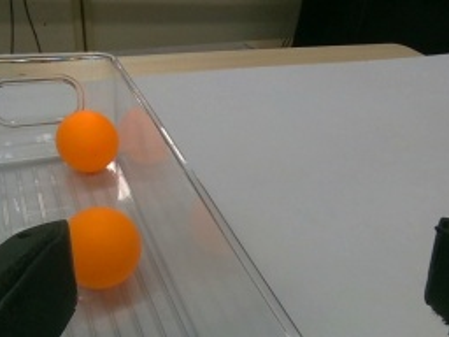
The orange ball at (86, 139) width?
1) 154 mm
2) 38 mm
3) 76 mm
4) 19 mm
2
